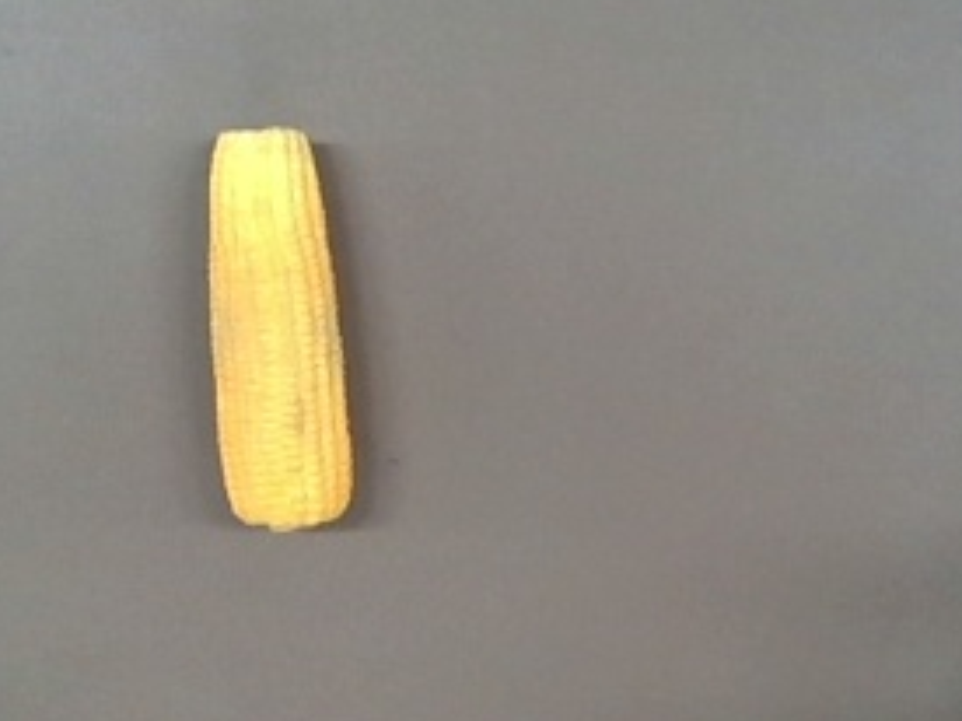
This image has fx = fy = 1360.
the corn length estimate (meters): 0.15
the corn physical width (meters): 0.05
